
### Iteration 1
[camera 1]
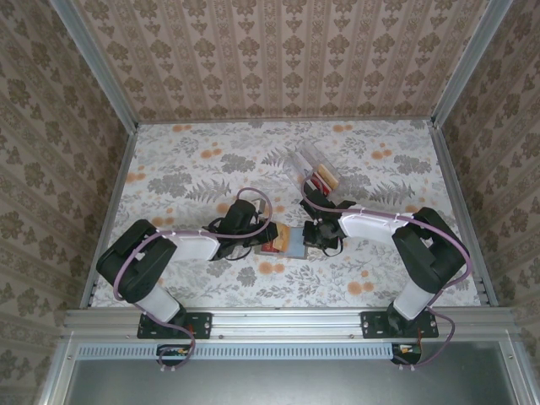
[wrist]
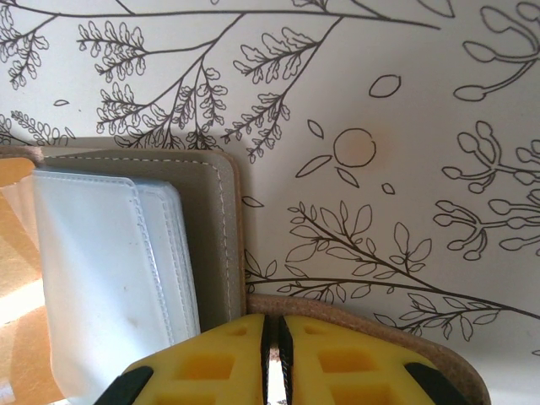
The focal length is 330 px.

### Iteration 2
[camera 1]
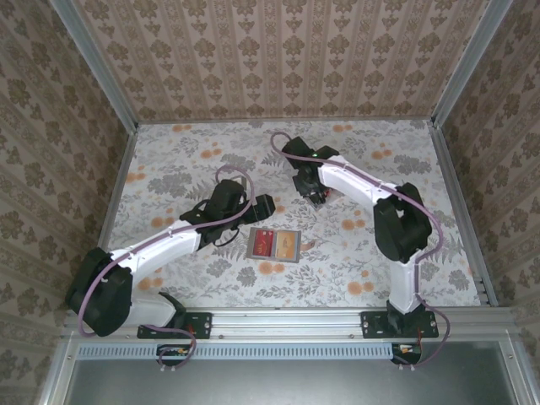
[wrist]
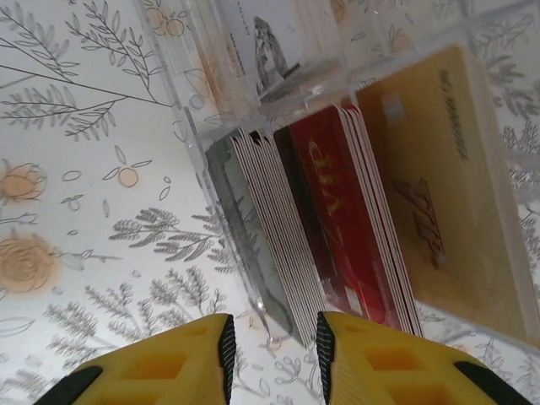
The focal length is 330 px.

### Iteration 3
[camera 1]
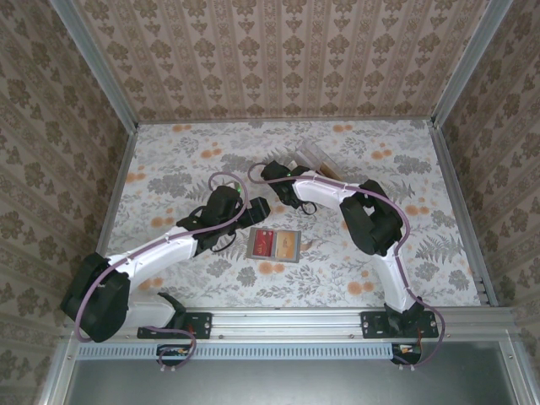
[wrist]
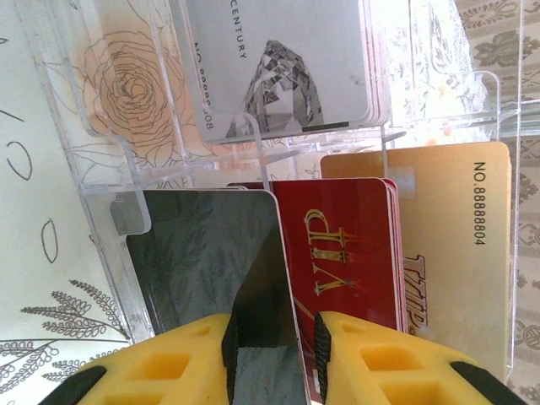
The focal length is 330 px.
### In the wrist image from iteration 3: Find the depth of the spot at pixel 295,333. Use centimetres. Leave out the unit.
8.9

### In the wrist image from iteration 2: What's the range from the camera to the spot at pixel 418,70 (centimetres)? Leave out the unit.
9.2

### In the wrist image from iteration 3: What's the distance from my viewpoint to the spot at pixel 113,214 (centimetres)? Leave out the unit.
11.0

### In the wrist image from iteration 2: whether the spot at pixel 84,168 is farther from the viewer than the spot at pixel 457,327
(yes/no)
no

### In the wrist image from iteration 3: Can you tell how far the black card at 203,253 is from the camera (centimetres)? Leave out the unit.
9.3

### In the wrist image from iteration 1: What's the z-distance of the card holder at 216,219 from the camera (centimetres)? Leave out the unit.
8.2

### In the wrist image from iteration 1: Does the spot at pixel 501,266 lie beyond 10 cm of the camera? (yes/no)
no

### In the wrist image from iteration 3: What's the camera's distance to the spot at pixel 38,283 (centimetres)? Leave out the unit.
9.7

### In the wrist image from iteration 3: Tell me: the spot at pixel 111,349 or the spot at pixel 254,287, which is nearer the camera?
spot at pixel 254,287

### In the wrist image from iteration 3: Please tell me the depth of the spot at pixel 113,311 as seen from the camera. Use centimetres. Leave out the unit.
11.3

